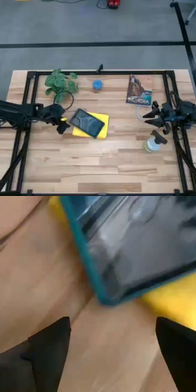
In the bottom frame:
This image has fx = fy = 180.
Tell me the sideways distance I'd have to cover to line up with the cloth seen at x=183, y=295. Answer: 60 mm to the right.
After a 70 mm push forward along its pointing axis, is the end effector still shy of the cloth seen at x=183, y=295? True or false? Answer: False.
